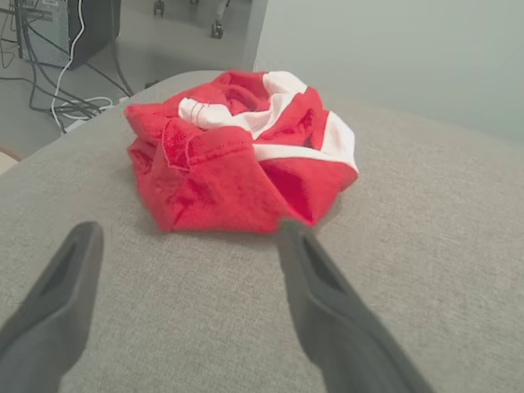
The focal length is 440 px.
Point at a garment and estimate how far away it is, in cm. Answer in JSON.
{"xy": [242, 151], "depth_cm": 26.5}
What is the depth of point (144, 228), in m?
0.28
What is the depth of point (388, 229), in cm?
29.7
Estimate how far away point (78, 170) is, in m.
0.34
